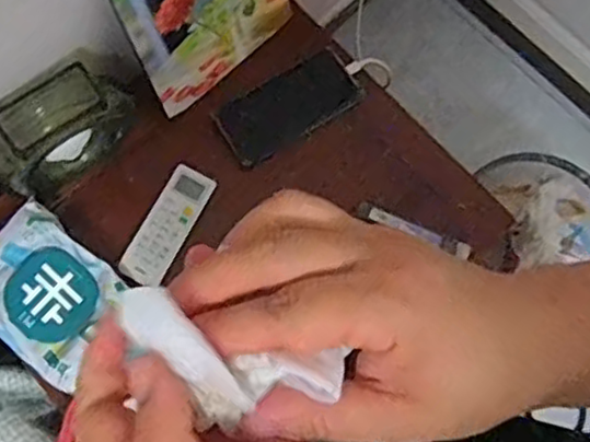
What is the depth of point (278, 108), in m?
0.865
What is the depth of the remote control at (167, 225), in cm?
80.5
